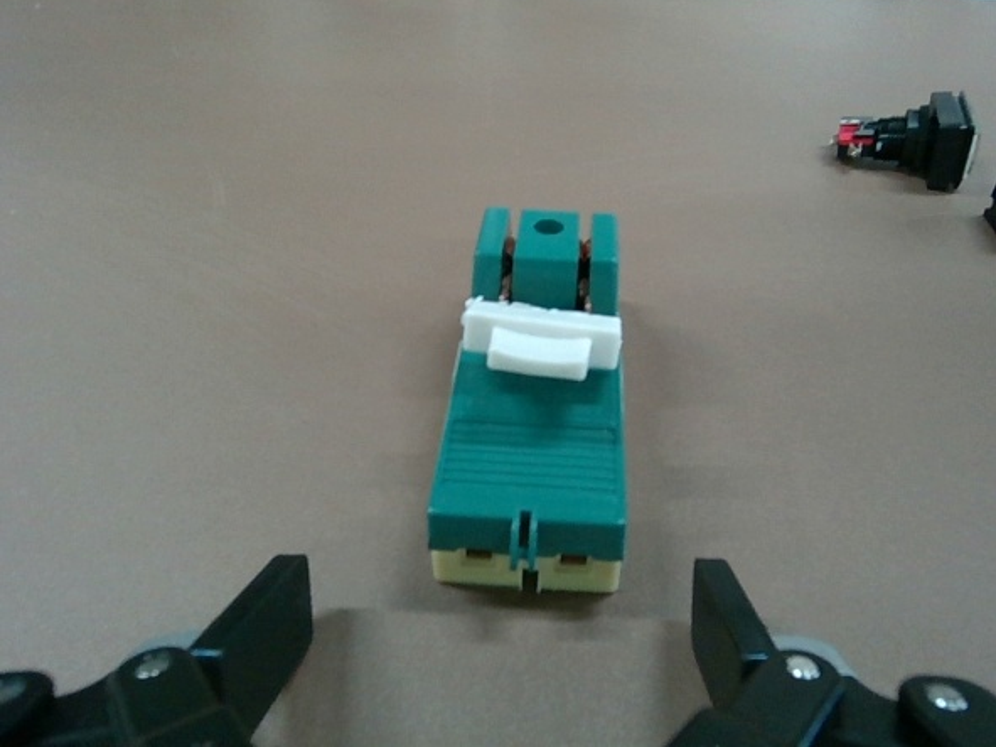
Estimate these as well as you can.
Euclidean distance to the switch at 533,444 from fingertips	4.3 centimetres
